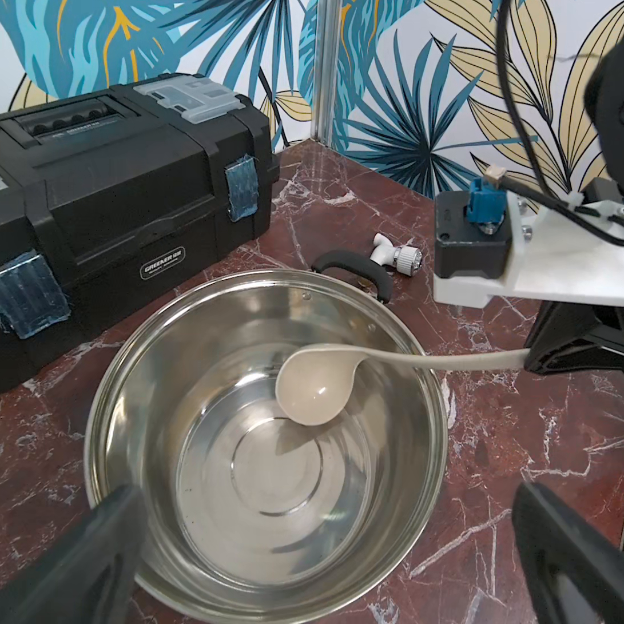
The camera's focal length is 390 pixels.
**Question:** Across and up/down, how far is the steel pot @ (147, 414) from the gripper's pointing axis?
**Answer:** In gripper coordinates, pointing the fingers straight at the steel pot @ (147, 414) calls for a shift of 15.1 cm to the left and 15.1 cm down.

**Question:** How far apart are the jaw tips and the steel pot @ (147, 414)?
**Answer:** The steel pot @ (147, 414) is 27.8 cm away.

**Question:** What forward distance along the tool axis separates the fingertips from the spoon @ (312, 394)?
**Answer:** Approx. 23.3 cm.

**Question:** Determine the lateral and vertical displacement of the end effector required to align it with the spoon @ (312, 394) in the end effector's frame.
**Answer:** To center the spoon @ (312, 394) on the tool axis, the gripper moves 1.6 cm to the left and 18.1 cm down.

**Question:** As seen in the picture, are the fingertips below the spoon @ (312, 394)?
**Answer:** Yes.

